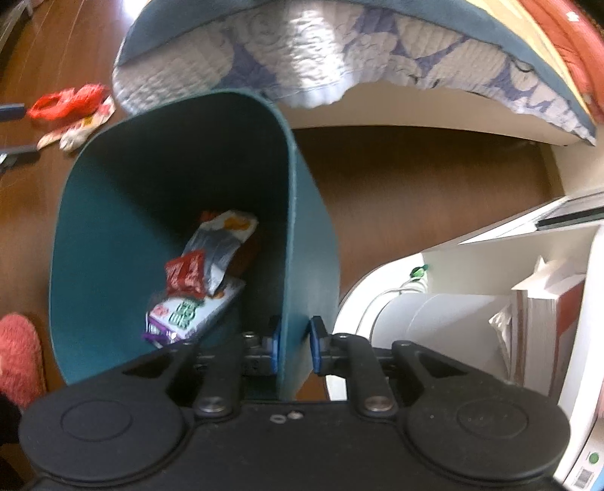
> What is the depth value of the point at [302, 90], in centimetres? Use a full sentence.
The point at [302, 90] is at a depth of 15.6 centimetres.
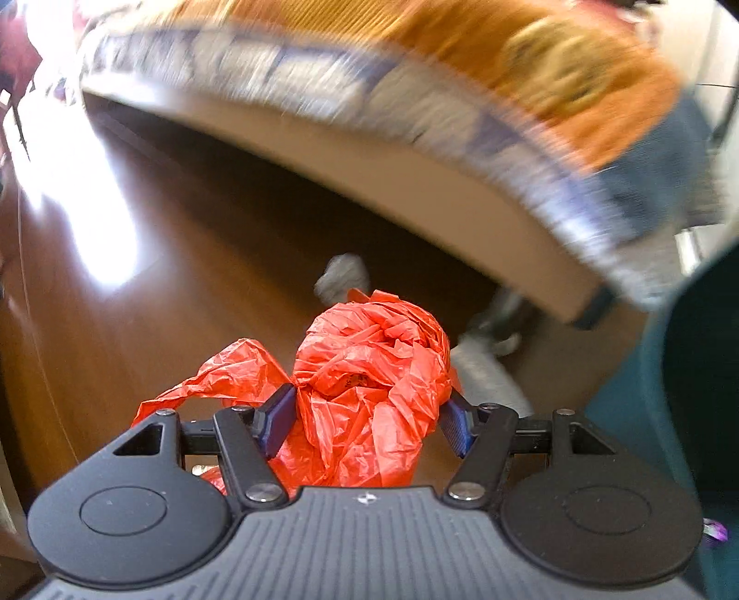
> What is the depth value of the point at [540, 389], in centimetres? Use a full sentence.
The point at [540, 389] is at a depth of 42.3 centimetres.
